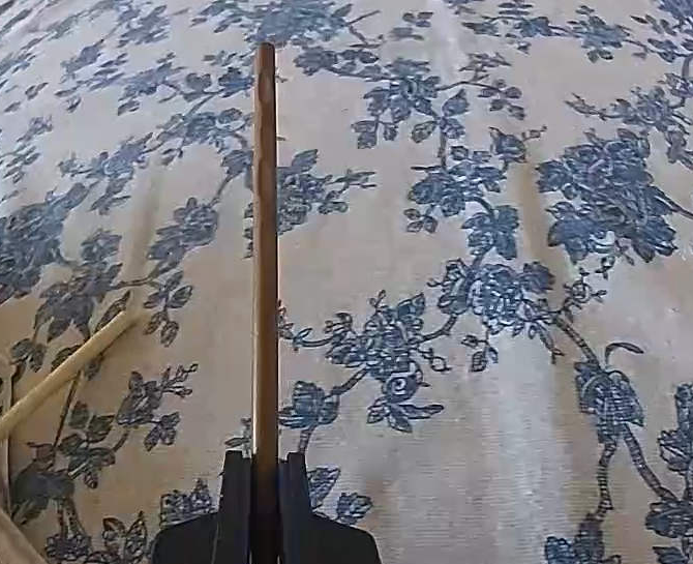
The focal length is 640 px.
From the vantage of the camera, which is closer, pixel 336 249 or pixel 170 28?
pixel 336 249

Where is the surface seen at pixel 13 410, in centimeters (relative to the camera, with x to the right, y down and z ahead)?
(-10.8, 4.1, 18.4)

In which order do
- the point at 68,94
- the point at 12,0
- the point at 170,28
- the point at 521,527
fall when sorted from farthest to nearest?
the point at 12,0 → the point at 170,28 → the point at 68,94 → the point at 521,527

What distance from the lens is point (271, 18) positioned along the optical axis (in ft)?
1.130

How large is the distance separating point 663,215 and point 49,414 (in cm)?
21.3

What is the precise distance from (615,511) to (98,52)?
374 mm

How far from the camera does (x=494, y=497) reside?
14.6 cm

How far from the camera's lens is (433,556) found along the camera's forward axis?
13.9 centimetres

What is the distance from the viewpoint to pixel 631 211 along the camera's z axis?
20.2 cm

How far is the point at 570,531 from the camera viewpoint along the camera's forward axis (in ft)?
0.449

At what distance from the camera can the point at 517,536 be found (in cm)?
13.9

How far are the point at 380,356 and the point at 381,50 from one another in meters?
0.178

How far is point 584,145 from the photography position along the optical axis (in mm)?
228

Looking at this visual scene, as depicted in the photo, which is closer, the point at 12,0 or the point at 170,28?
the point at 170,28

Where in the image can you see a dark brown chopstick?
[265,239]

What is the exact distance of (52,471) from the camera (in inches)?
6.60

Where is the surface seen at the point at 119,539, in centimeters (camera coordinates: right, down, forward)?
(-5.9, 6.9, 15.2)

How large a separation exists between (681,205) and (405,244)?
3.93 inches
